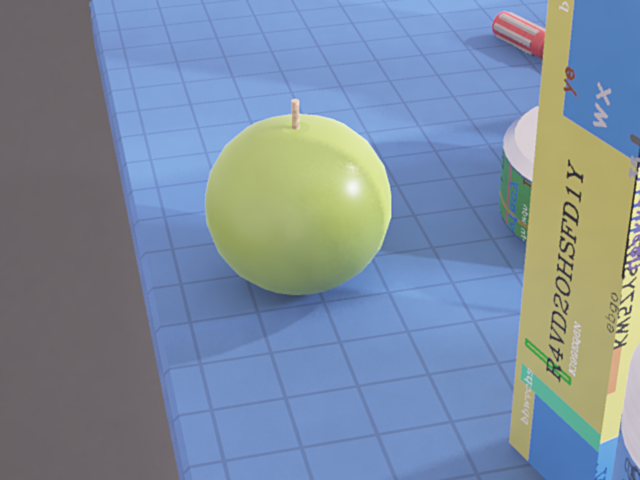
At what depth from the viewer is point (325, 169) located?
0.406m

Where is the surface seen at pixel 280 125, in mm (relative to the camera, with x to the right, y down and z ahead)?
(-13, -39, 421)

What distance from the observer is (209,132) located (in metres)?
0.546

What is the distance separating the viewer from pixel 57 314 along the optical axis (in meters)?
1.850

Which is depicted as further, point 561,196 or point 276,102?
point 276,102

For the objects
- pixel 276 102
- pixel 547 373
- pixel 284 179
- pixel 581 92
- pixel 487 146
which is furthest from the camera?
pixel 276 102

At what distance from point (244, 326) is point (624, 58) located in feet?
0.624

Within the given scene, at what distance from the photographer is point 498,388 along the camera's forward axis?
0.396m

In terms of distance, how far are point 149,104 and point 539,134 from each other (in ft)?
0.956

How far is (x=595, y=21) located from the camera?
28.2 centimetres

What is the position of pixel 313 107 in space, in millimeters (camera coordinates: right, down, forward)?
(-3, -61, 564)

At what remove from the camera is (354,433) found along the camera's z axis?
37.9 centimetres

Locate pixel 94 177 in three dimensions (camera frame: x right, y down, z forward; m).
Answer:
(-0.401, -0.111, 2.194)

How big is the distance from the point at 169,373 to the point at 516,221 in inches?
5.65

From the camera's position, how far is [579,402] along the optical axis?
1.087ft

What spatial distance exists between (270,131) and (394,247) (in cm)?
7.6

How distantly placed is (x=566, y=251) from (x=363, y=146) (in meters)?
0.122

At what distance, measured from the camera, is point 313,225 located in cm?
40.4

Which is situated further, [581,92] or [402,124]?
[402,124]

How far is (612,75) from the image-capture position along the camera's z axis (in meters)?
0.282

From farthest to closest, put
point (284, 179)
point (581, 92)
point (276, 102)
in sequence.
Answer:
point (276, 102) → point (284, 179) → point (581, 92)

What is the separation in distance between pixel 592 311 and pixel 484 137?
0.761ft
